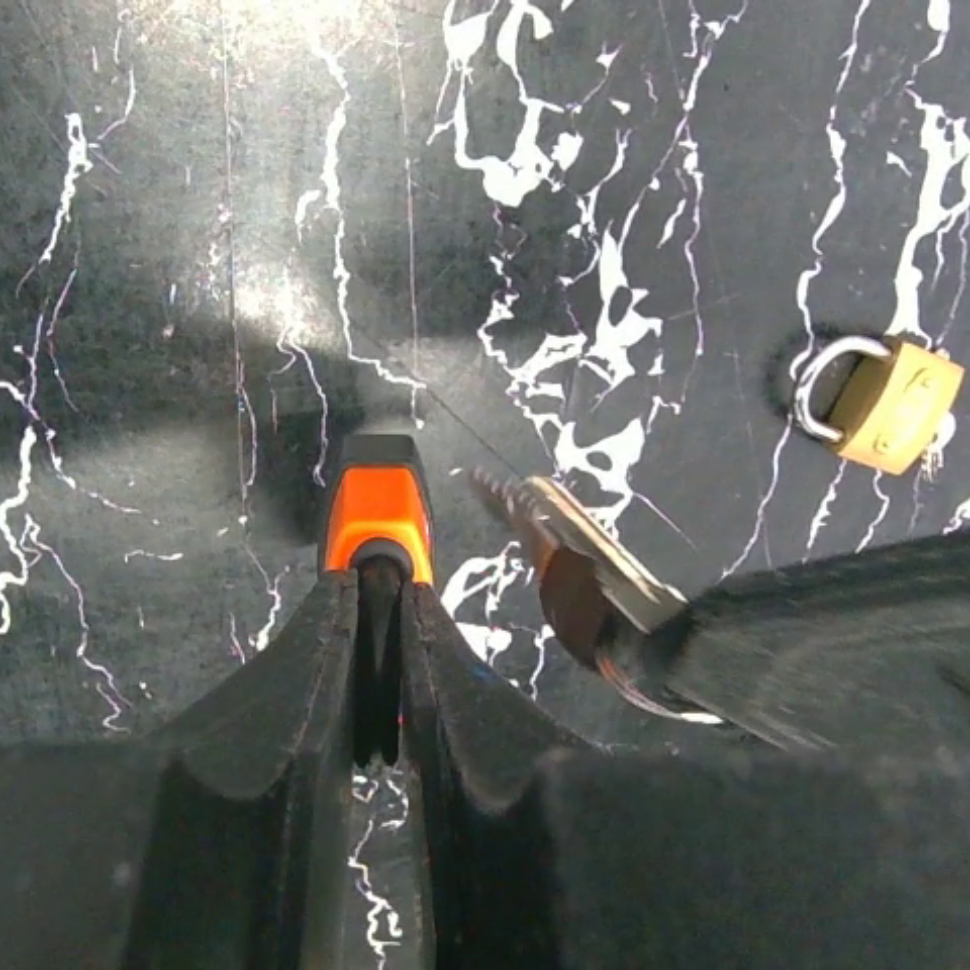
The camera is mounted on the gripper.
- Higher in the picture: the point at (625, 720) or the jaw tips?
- the jaw tips
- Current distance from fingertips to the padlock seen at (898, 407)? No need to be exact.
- 19 cm
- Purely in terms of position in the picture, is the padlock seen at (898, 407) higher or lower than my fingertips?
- higher
